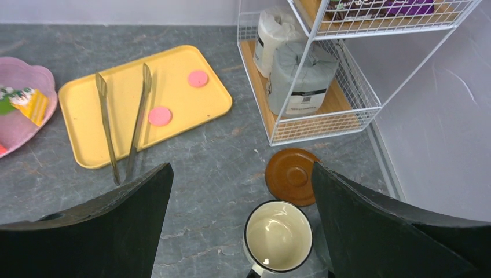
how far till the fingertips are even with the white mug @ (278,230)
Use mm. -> 57 mm
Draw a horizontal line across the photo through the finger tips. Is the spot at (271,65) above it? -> yes
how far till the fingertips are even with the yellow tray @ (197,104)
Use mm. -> 303 mm
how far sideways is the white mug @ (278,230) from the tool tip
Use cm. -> right: 6 cm
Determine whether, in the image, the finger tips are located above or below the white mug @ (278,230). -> above
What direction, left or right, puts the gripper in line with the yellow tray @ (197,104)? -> left
